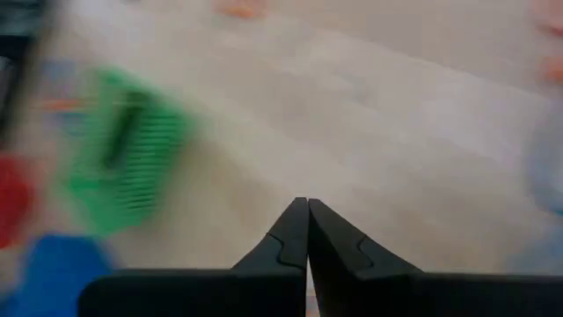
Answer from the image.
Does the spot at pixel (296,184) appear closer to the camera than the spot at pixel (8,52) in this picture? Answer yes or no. Yes.
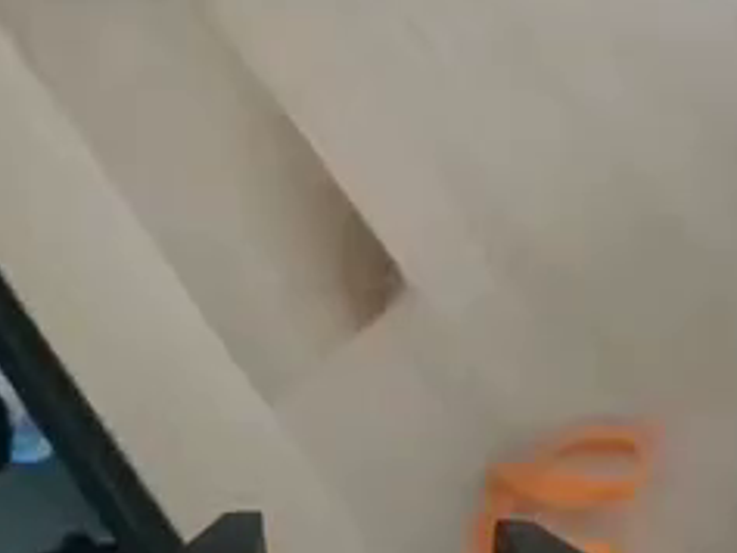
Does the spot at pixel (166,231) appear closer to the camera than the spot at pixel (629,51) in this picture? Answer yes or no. No.
